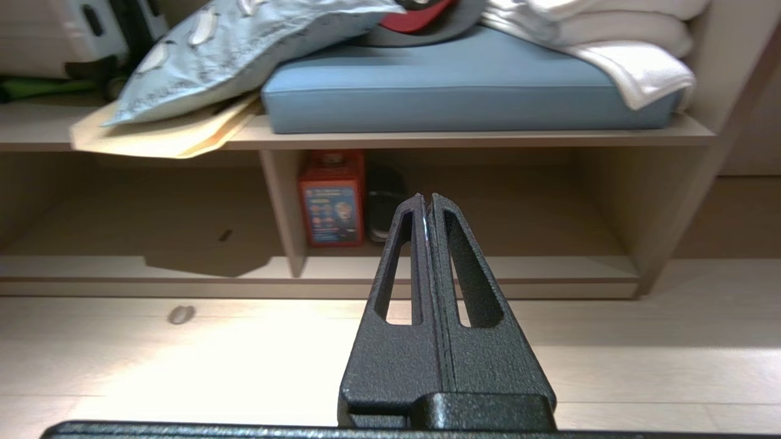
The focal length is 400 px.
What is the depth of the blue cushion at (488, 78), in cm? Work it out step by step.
Real span ≈ 57.2 cm
Endpoints: (268, 81), (608, 77)
Apparent span = √((608 - 268)² + (81 - 77)²) = 340 px
Depth = focal length × real span / apparent span = 400 × 57.2 / 340 = 67.3 cm
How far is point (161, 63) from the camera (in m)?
0.731
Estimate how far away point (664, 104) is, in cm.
65.9
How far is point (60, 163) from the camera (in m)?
1.169
